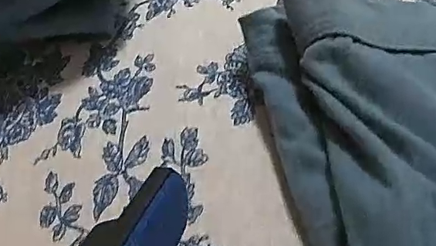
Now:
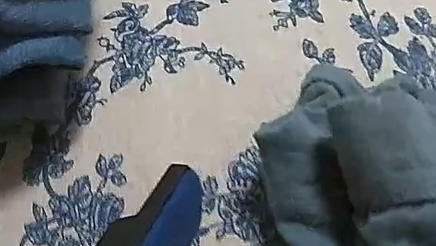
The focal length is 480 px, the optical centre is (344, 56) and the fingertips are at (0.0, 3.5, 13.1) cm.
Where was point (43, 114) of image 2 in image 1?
[100, 29]
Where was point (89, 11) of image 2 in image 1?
out of view
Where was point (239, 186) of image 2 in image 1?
[232, 66]
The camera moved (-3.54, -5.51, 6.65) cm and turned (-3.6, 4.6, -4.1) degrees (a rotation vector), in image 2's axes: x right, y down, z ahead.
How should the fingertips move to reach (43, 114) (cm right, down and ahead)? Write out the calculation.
Same point in image 1: (100, 29)
Lens distortion: too large to triangulate
Estimated depth ≈ 13.6 cm
Right of the camera ≈ -10.0 cm
Down from the camera ≈ 1.9 cm
From the fingertips = (right, down, depth) − fingertips = (-10.0, 1.9, 13.6) − (0.0, 3.5, 13.1) = (-10.0, -1.6, 0.5) cm
Would closing now pinch that exact spot? no
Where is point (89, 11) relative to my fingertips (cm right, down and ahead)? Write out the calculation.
Same point in image 1: out of view, so can't triangulate
Estimated depth ≈ 14.3 cm
Right of the camera ≈ -8.5 cm
Down from the camera ≈ -1.5 cm
From the fingertips = (right, down, depth) − fingertips = (-8.5, -1.5, 14.3) − (0.0, 3.5, 13.1) = (-8.5, -5.0, 1.2) cm
Would closing now pinch that exact spot? no
